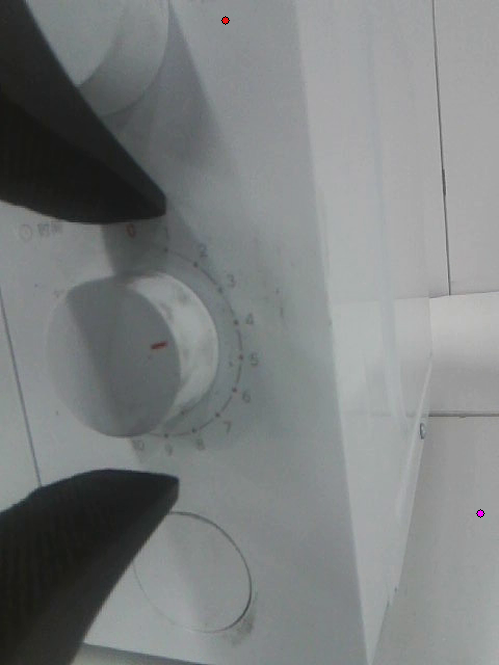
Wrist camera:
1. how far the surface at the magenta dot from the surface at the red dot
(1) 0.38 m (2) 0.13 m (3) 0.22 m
3
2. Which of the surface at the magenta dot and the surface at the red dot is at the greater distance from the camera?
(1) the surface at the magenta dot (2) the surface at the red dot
1
